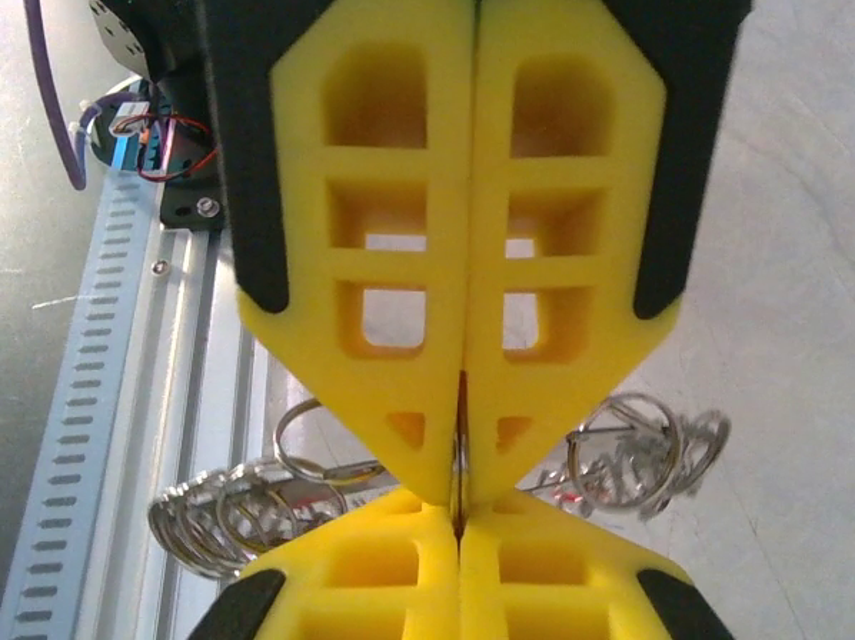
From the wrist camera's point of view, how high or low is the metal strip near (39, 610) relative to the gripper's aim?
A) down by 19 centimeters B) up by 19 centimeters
A)

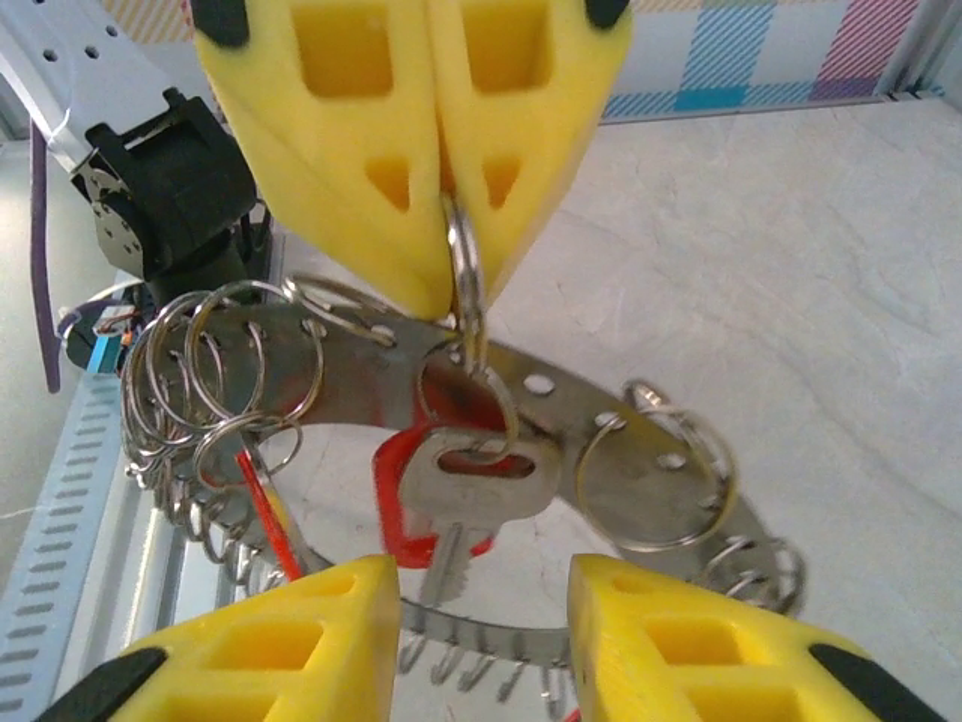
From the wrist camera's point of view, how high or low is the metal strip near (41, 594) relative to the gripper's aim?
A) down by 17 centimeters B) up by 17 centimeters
A)

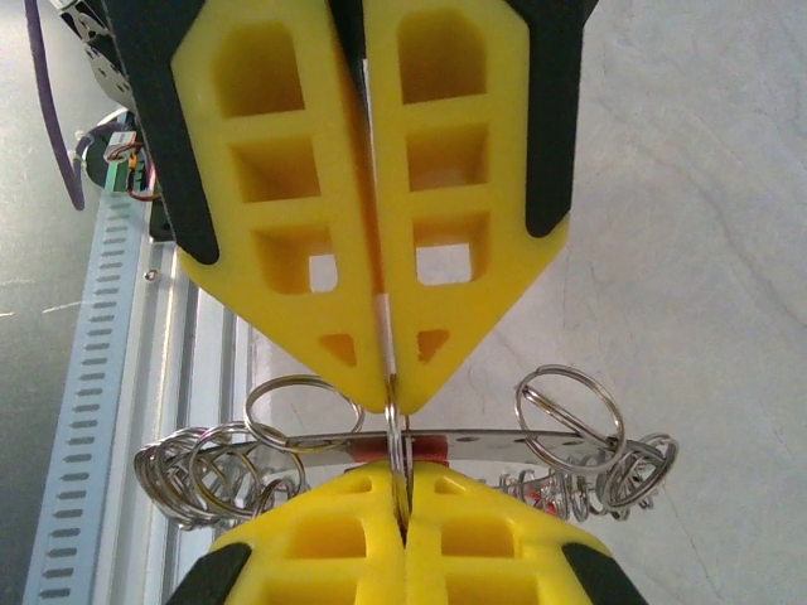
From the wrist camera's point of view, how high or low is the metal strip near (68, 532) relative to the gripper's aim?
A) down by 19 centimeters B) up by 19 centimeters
A)

